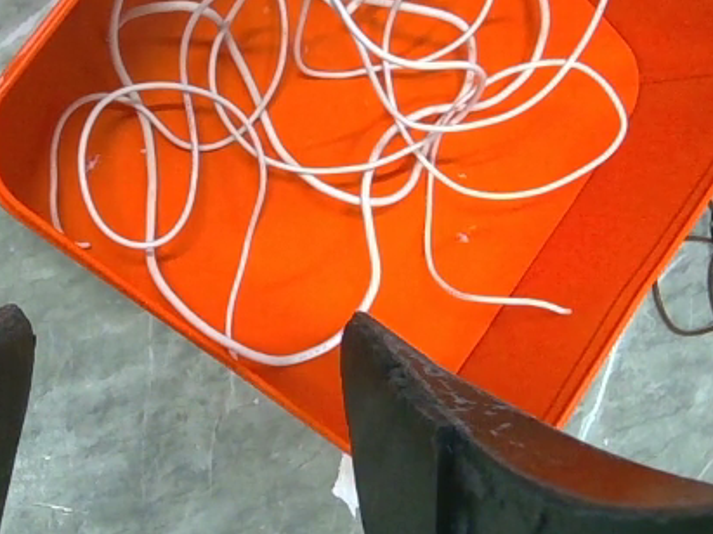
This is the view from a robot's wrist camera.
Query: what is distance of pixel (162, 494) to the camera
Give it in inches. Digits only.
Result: 9.7
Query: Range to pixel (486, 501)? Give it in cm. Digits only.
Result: 7.6
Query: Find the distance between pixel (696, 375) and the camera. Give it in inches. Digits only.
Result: 13.5
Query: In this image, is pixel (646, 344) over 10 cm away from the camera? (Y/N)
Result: Y
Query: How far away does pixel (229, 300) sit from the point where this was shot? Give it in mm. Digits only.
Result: 243
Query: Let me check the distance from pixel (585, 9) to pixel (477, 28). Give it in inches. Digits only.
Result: 1.8
